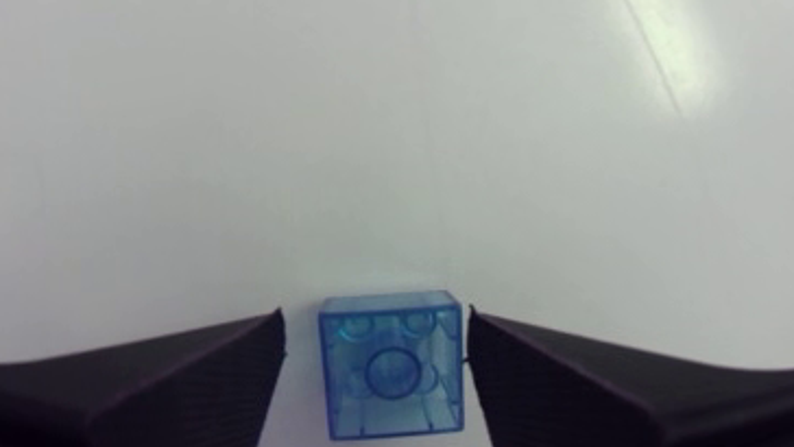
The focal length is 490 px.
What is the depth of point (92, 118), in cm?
12.6
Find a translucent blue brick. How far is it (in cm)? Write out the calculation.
Pixel: (391, 336)
Edge pixels: (326, 369), (461, 361)
Span in the image = sqrt((461 - 326)^2 + (369 - 361)^2) = 135 px
Real span ≈ 3.1 cm
Depth = focal length * real span / span in the image = 490 * 3.1 / 135 = 11.3 cm
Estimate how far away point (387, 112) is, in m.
0.128
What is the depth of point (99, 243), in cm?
12.6
